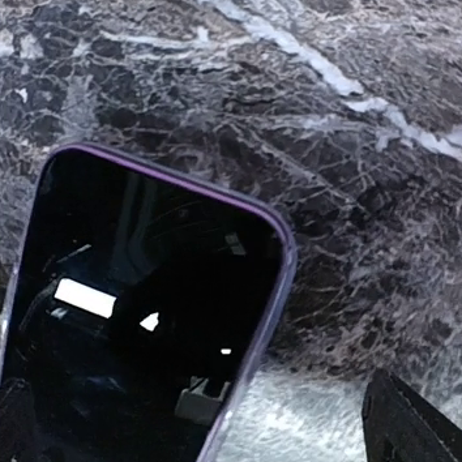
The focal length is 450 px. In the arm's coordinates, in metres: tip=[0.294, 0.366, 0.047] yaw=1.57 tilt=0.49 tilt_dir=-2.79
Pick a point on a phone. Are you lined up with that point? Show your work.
Phone: at (148, 292)
Going straight down, the gripper lands at: (217, 371)
Error right in the image ≈ -0.018 m
Error up in the image ≈ 0.022 m
Image right, in the arm's axes = (cos(yaw), sin(yaw)) = (cos(1.57), sin(1.57)) = (0.001, 1.000)
Image up, in the arm's axes = (-sin(yaw), cos(yaw)) = (-1.000, 0.001)
Move = error right × image right + error up × image up = -0.018 × (0.001, 1.000) + 0.022 × (-1.000, 0.001) = (-0.022, -0.018) m
New position = tip + move = (0.294, 0.366) + (-0.022, -0.018) = (0.272, 0.348) m
Distance to move = √((-0.022)² + (-0.018)²) = 0.028 m
Lined up (within 0.02 m)? 0.028 ≥ 0.02, so no
